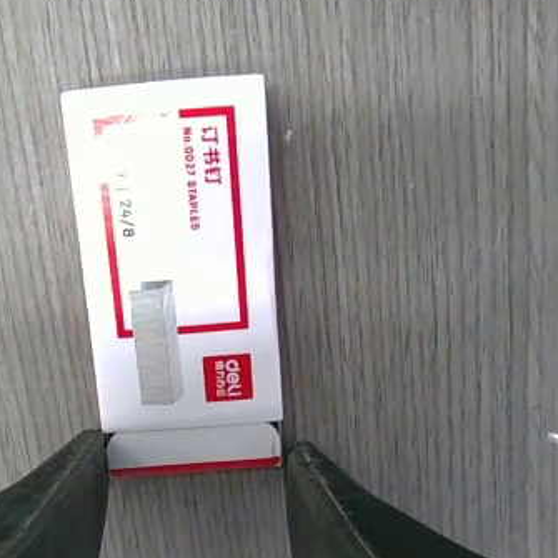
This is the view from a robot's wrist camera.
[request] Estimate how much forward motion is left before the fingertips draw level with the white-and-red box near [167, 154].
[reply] Roughly 28 mm
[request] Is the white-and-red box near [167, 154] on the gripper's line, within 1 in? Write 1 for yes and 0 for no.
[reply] 0
